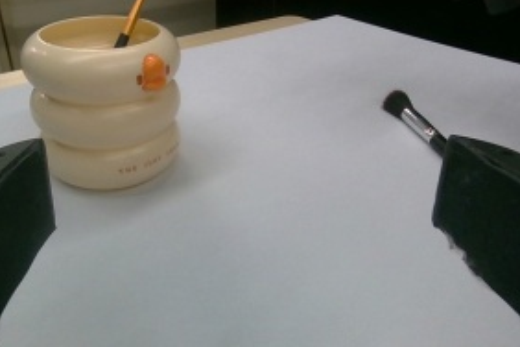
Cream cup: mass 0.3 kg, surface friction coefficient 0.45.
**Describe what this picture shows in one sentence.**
A cream ringed cup with an orange beak-like detail and a thin stick in it stands on a pale surface, with a dark-bristled brush lying to the right and two dark gripper fingers at the edges.

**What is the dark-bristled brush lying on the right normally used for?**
It is normally used for applying makeup such as powder or blush.

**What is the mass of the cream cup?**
The cream cup has a mass of 0.3 kg.

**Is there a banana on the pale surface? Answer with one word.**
No

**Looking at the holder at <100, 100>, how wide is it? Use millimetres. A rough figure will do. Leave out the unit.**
95

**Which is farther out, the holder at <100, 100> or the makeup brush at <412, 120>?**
makeup brush

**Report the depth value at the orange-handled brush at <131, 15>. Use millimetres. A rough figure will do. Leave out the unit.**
290

